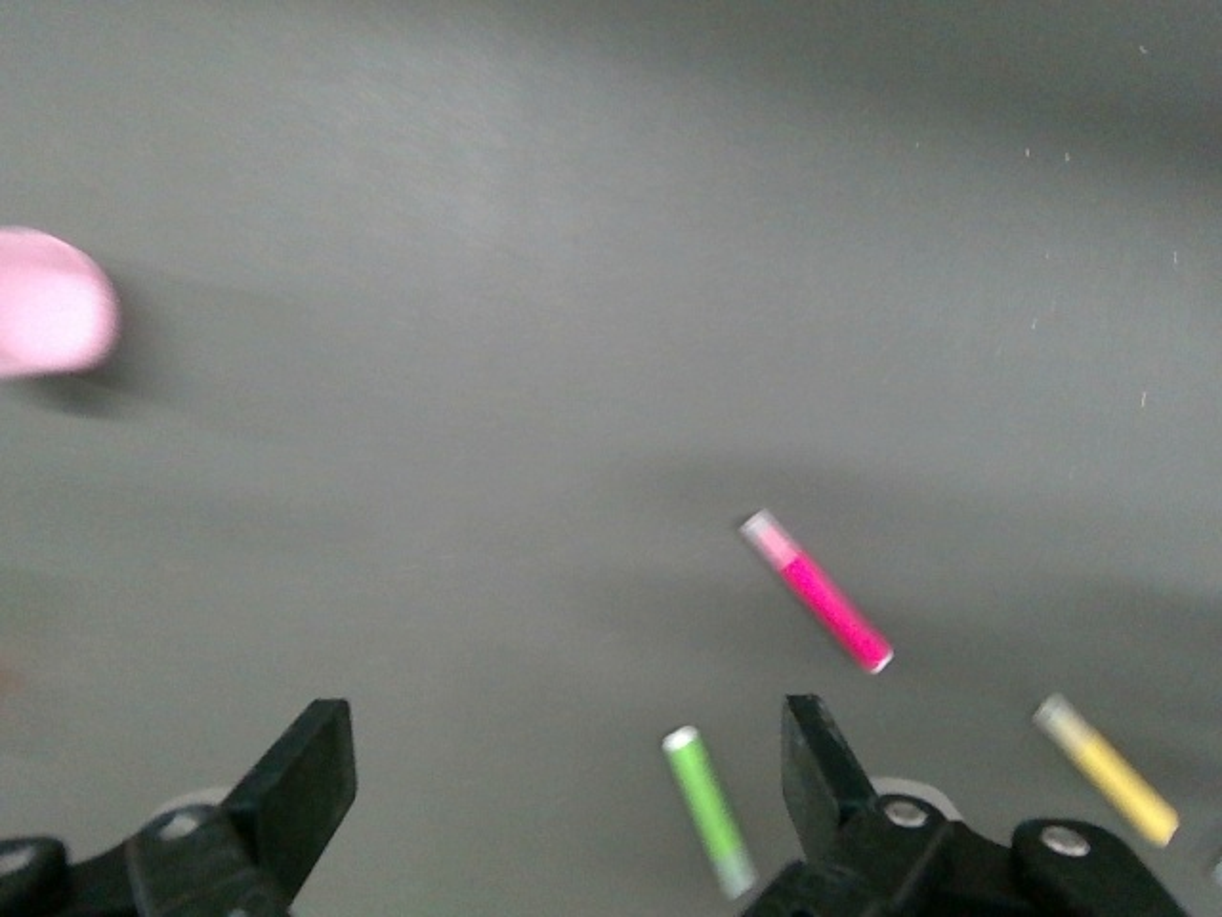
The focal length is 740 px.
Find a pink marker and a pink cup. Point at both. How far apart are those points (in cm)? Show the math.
Pink marker: pixel (816, 595), depth ~ 46.9 cm
Pink cup: pixel (48, 325), depth ~ 40.7 cm
Offset in the image plane ~ 47.0 cm
Depth offset = 46.9 - 40.7 = 6.2 cm
Straight-line distance = sqrt(offset in the image plane**2 + depth offset**2) = sqrt(47.0**2 + 6.2**2) = 47.4 cm
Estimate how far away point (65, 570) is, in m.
0.491
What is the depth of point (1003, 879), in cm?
9.8
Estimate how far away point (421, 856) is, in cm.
53.5
